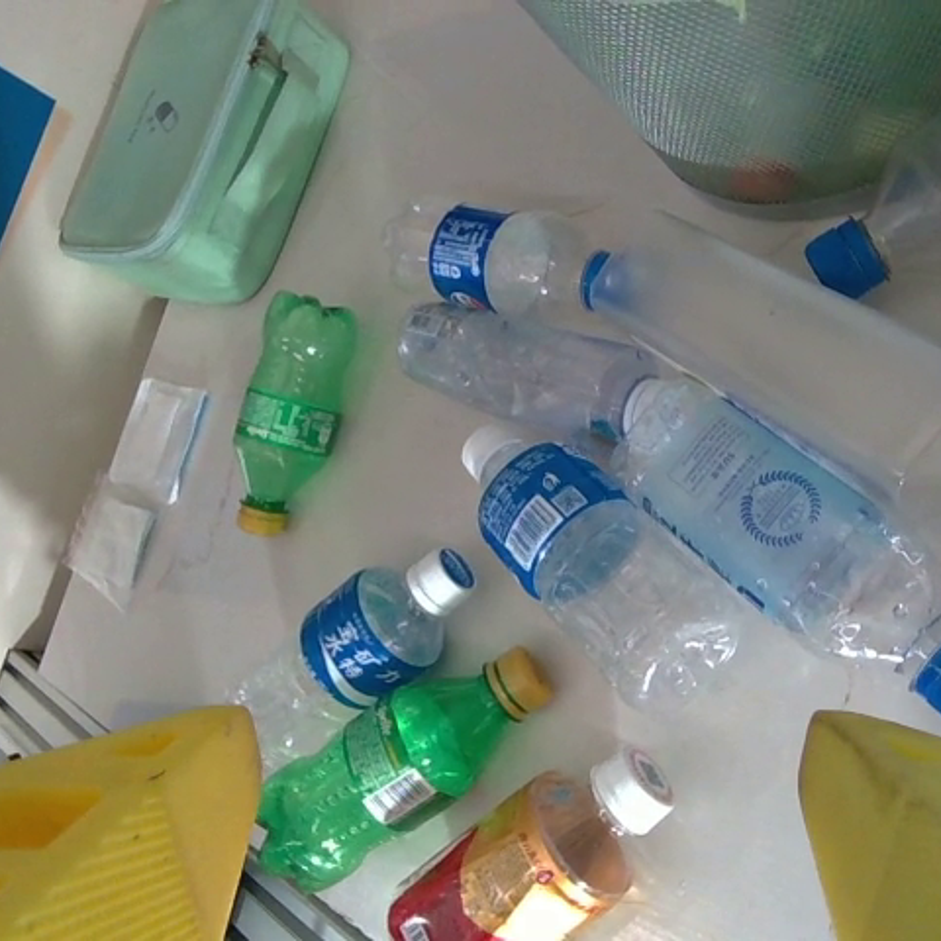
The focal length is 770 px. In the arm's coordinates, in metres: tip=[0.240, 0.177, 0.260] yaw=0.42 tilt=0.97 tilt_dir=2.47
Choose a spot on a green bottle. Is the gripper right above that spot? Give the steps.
Green bottle: pixel (420, 745)
Where the gripper would land: (899, 751)
Gap right in the image: about -0.194 m
Gap up in the image: about 0.002 m
Image right, in the arm's axes = (cos(yaw), sin(yaw)) = (cos(0.42), sin(0.42)) = (0.913, 0.408)
Image up, in the arm's axes = (-sin(yaw), cos(yaw)) = (-0.408, 0.913)
Move = gap right * image right + gap up * image up = -0.194 * (0.913, 0.408) + 0.002 * (-0.408, 0.913) = (-0.178, -0.077) m
Target = tip + move = (0.240, 0.177) + (-0.178, -0.077) = (0.062, 0.100) m
Length of the move = sqrt((-0.178)^2 + (-0.077)^2) = 0.194 m
Lined up (within 0.02 m)? 0.194 >= 0.02, so no
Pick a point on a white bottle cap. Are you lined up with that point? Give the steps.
White bottle cap: pixel (630, 785)
Where the gripper would land: (899, 751)
Gap right in the image: about -0.092 m
Gap up in the image: about -0.013 m
Image right, in the arm's axes = (cos(yaw), sin(yaw)) = (cos(0.42), sin(0.42)) = (0.913, 0.408)
Image up, in the arm's axes = (-sin(yaw), cos(yaw)) = (-0.408, 0.913)
Move = gap right * image right + gap up * image up = -0.092 * (0.913, 0.408) + (-0.013) * (-0.408, 0.913) = (-0.079, -0.049) m
Target = tip + move = (0.240, 0.177) + (-0.079, -0.049) = (0.161, 0.128) m
Length of the move = sqrt((-0.079)^2 + (-0.049)^2) = 0.093 m
Lined up (within 0.02 m)? 0.093 >= 0.02, so no
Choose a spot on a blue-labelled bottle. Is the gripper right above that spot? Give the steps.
Blue-labelled bottle: pixel (791, 538)
Where the gripper would land: (899, 751)
Gap right in the image: about -0.016 m
Gap up in the image: about 0.072 m
Image right, in the arm's axes = (cos(yaw), sin(yaw)) = (cos(0.42), sin(0.42)) = (0.913, 0.408)
Image up, in the arm's axes = (-sin(yaw), cos(yaw)) = (-0.408, 0.913)
Move = gap right * image right + gap up * image up = -0.016 * (0.913, 0.408) + 0.072 * (-0.408, 0.913) = (-0.044, 0.059) m
Target = tip + move = (0.240, 0.177) + (-0.044, 0.059) = (0.196, 0.236) m
Length of the move = sqrt((-0.044)^2 + 0.059^2) = 0.074 m
Lined up (within 0.02 m)? 0.074 >= 0.02, so no
